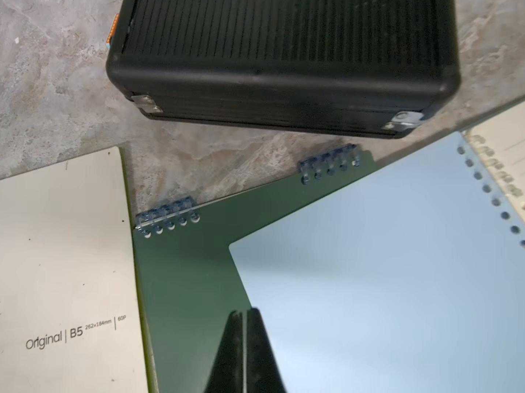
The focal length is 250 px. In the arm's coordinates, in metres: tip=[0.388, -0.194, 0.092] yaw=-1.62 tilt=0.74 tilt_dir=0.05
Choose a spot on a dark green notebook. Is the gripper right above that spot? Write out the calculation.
Dark green notebook: at (191, 289)
Going straight down, the gripper lands at: (255, 286)
Error right in the picture ≈ -0.046 m
Error up in the picture ≈ -0.002 m
Picture right, in the arm's axes = (cos(yaw), sin(yaw)) = (cos(-1.62), sin(-1.62)) = (-0.049, -0.999)
Picture up, in the arm's axes = (-sin(yaw), cos(yaw)) = (0.999, -0.049)
Move = error right × picture right + error up × picture up = -0.046 × (-0.049, -0.999) + (-0.002) × (0.999, -0.049) = (0.000, 0.046) m
Goal = tip + move = (0.388, -0.194) + (0.000, 0.046) = (0.388, -0.148) m
Distance to move = √(0.000² + 0.046²) = 0.046 m
Lined up (within 0.02 m)? 0.046 ≥ 0.02, so no
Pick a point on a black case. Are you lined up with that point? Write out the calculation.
Black case: at (289, 43)
Going straight down, the gripper lands at: (255, 286)
Error right in the picture ≈ 0.026 m
Error up in the picture ≈ 0.131 m
Picture right, in the arm's axes = (cos(yaw), sin(yaw)) = (cos(-1.62), sin(-1.62)) = (-0.049, -0.999)
Picture up, in the arm's axes = (-sin(yaw), cos(yaw)) = (0.999, -0.049)
Move = error right × picture right + error up × picture up = 0.026 × (-0.049, -0.999) + 0.131 × (0.999, -0.049) = (0.130, -0.032) m
Goal = tip + move = (0.388, -0.194) + (0.130, -0.032) = (0.518, -0.226) m
Distance to move = √(0.130² + (-0.032)²) = 0.134 m
Lined up (within 0.02 m)? 0.134 ≥ 0.02, so no
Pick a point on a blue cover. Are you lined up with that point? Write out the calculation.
Blue cover: at (398, 289)
Going straight down, the gripper lands at: (255, 286)
Error right in the picture ≈ 0.094 m
Error up in the picture ≈ -0.001 m
Picture right, in the arm's axes = (cos(yaw), sin(yaw)) = (cos(-1.62), sin(-1.62)) = (-0.049, -0.999)
Picture up, in the arm's axes = (-sin(yaw), cos(yaw)) = (0.999, -0.049)
Move = error right × picture right + error up × picture up = 0.094 × (-0.049, -0.999) + (-0.001) × (0.999, -0.049) = (-0.006, -0.094) m
Goal = tip + move = (0.388, -0.194) + (-0.006, -0.094) = (0.382, -0.288) m
Distance to move = √((-0.006)² + (-0.094)²) = 0.094 m
Lined up (within 0.02 m)? 0.094 ≥ 0.02, so no
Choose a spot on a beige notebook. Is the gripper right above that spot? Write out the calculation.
Beige notebook: at (23, 313)
Going straight down, the gripper lands at: (255, 286)
Error right in the picture ≈ -0.174 m
Error up in the picture ≈ -0.020 m
Picture right, in the arm's axes = (cos(yaw), sin(yaw)) = (cos(-1.62), sin(-1.62)) = (-0.049, -0.999)
Picture up, in the arm's axes = (-sin(yaw), cos(yaw)) = (0.999, -0.049)
Move = error right × picture right + error up × picture up = -0.174 × (-0.049, -0.999) + (-0.020) × (0.999, -0.049) = (-0.011, 0.175) m
Goal = tip + move = (0.388, -0.194) + (-0.011, 0.175) = (0.377, -0.019) m
Distance to move = √((-0.011)² + 0.175²) = 0.175 m
Lined up (within 0.02 m)? 0.175 ≥ 0.02, so no
